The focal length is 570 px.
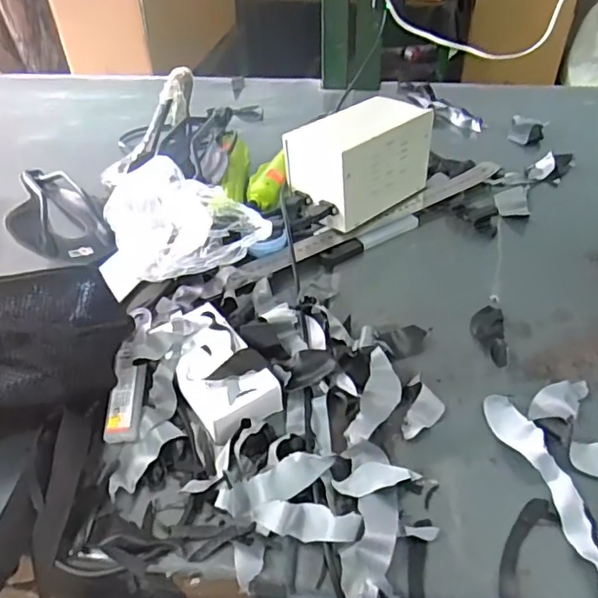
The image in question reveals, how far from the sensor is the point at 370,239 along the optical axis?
0.638 metres

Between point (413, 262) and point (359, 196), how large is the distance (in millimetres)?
92

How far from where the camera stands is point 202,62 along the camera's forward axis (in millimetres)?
2608

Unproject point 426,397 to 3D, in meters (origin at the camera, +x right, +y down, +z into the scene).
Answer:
(0.105, 0.081, 0.470)

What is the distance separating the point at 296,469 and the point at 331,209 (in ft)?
1.007

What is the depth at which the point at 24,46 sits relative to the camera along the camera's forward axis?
2.197m

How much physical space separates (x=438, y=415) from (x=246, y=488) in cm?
16.7

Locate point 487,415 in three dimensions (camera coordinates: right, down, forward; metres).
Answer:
(0.155, 0.096, 0.469)

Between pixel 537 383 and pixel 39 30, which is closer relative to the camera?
pixel 537 383

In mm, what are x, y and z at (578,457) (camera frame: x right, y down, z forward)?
(213, 121, 435)

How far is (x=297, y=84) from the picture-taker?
0.967m

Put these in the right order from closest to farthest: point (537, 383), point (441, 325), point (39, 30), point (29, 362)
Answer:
point (29, 362), point (537, 383), point (441, 325), point (39, 30)

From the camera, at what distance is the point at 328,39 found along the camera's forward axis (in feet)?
2.928

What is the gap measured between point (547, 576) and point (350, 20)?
79.0cm

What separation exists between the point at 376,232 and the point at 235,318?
0.679 feet

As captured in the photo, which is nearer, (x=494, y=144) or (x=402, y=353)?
(x=402, y=353)

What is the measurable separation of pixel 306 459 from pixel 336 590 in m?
0.088

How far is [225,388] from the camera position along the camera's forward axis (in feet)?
1.491

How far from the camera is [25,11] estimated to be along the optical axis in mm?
2123

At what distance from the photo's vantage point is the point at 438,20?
2.532 metres

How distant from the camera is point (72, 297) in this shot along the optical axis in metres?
0.462

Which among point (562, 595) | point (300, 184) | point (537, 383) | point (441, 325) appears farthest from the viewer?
point (300, 184)

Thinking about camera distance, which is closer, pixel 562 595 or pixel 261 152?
pixel 562 595
